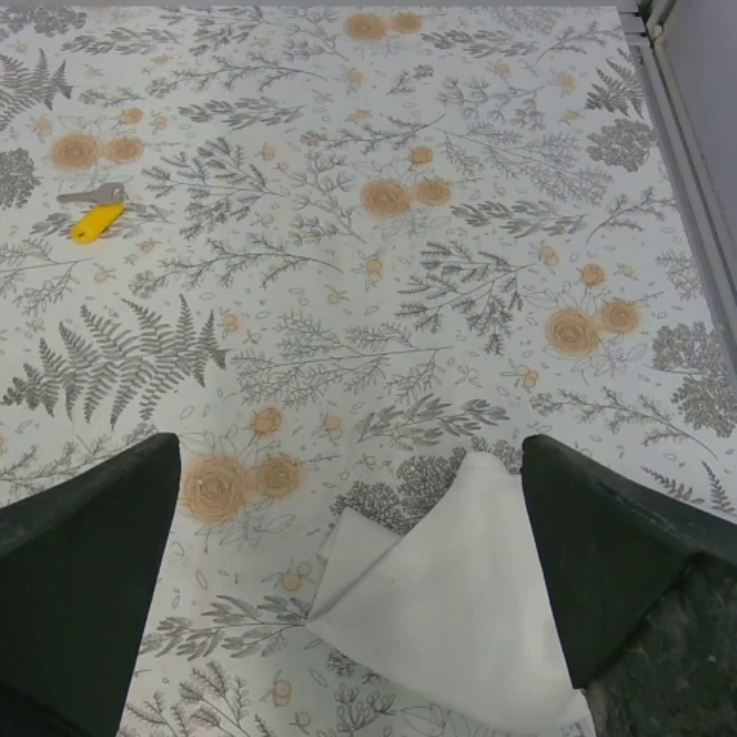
- How far is the key at (109, 192) laterally from where the fingertips are? (in cm)
- 19.5 centimetres to the left
- What's the straight-line gap from fingertip to the cloth at (441, 607)? (in cm)
- 23.7 centimetres
- What distance along the pointing axis separates the jaws from the key at (109, 192)? (in cm)
- 33.7 centimetres
